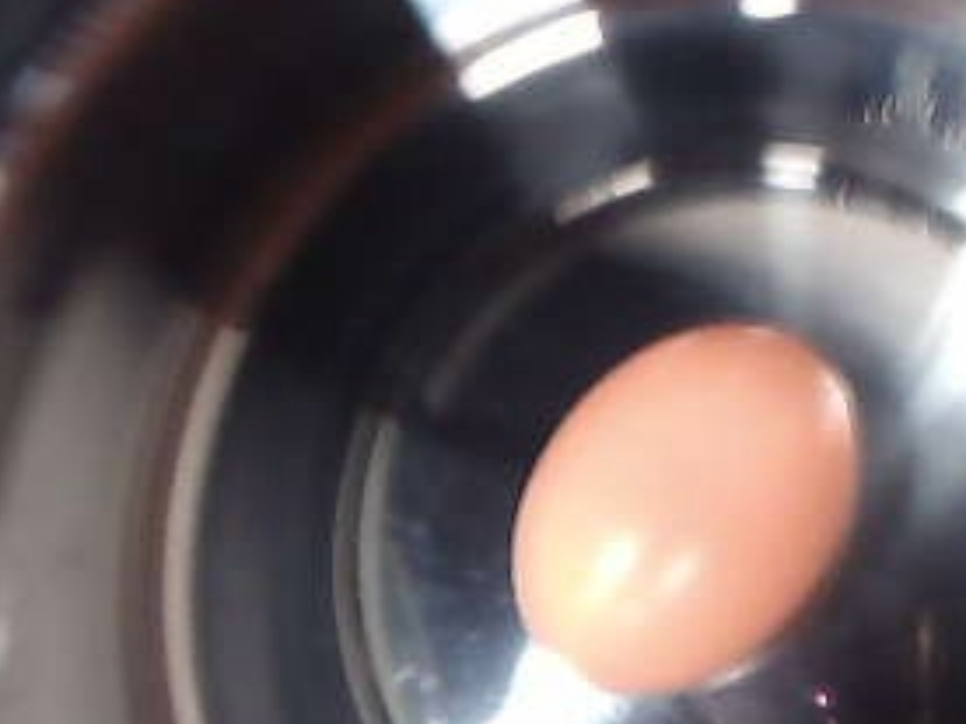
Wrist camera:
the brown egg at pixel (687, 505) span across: 41 mm.
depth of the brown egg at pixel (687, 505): 210 mm.
